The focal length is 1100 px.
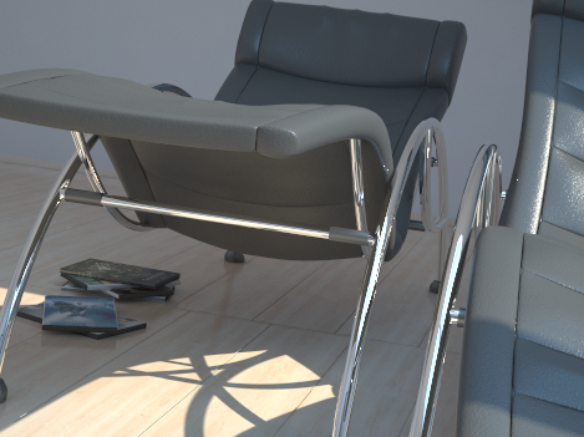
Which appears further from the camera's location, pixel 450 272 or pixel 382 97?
pixel 382 97

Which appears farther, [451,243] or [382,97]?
[382,97]

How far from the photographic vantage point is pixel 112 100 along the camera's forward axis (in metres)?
2.08

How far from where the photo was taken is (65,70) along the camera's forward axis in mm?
2328

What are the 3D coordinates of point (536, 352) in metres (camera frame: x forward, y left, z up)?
(1.57, -0.35, -0.19)

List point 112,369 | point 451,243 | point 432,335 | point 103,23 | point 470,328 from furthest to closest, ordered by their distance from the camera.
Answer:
1. point 103,23
2. point 112,369
3. point 451,243
4. point 432,335
5. point 470,328

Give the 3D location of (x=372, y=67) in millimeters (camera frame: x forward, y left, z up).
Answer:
(3561, -262, 488)

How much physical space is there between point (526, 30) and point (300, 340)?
8.72 ft

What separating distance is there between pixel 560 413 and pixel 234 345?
1.63m

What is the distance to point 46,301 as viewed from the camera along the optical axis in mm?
3164

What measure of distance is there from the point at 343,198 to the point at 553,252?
35.5 inches

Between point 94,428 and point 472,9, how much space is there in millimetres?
3501

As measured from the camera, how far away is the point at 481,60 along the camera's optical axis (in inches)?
208

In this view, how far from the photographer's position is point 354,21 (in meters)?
3.63

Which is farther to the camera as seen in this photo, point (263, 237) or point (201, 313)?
point (201, 313)

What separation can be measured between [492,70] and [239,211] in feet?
9.23

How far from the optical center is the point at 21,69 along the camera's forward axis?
588cm

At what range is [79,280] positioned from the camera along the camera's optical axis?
3380 millimetres

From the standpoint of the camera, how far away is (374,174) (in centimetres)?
253

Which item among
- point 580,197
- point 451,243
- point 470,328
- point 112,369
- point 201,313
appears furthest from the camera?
point 201,313

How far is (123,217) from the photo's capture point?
2817 millimetres

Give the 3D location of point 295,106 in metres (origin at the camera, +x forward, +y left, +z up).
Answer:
(2.16, -0.01, 0.22)

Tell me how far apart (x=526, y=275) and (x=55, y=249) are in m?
2.54
